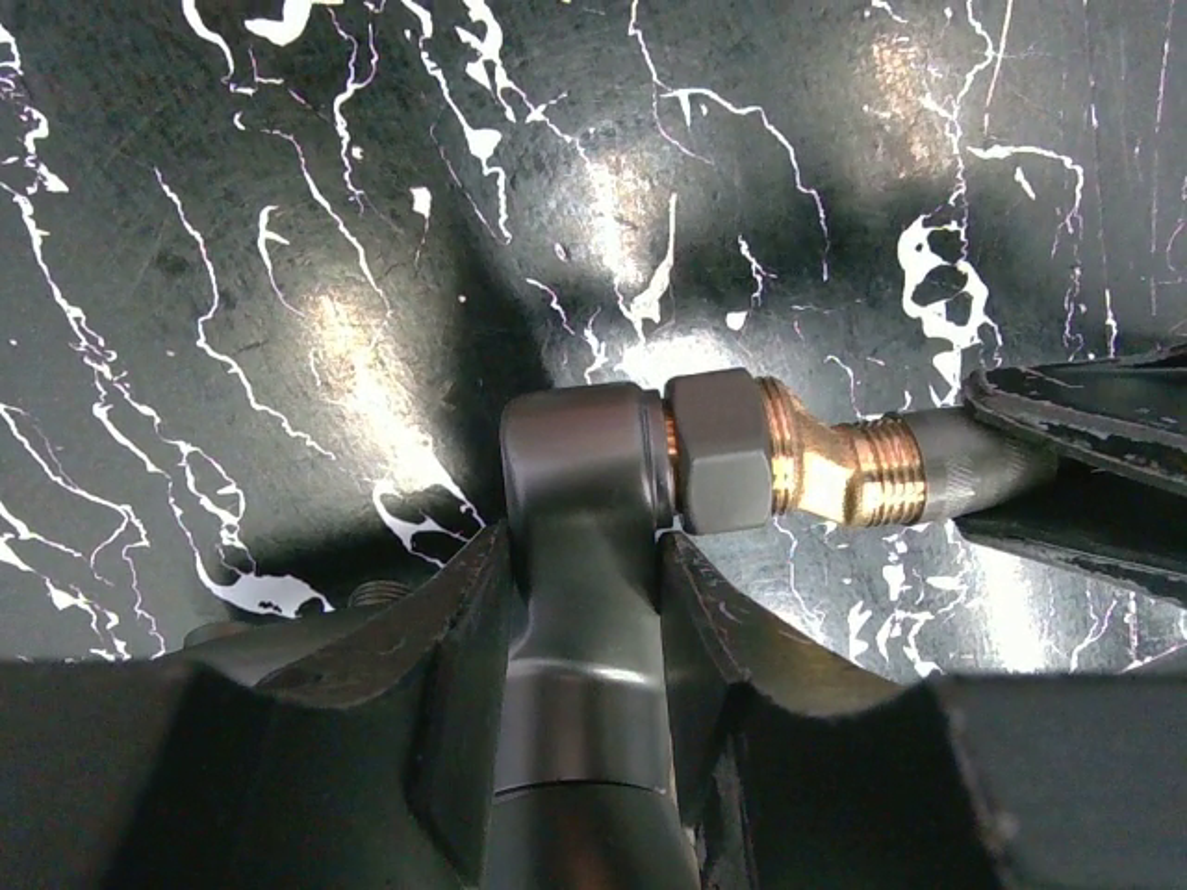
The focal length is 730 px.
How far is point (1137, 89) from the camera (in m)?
0.198
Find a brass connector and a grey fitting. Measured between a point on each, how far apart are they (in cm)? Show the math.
Brass connector: at (850, 473), depth ≈ 12.4 cm
Grey fitting: at (724, 436), depth ≈ 11.7 cm
Gap in the image plane ≈ 2.4 cm
Depth gap = 12.4 - 11.7 = 0.7 cm
Distance = √(gap in the image plane² + depth gap²) = √(2.4² + 0.7²) = 2.5 cm
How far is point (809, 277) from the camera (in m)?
0.203
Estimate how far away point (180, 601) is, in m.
0.209
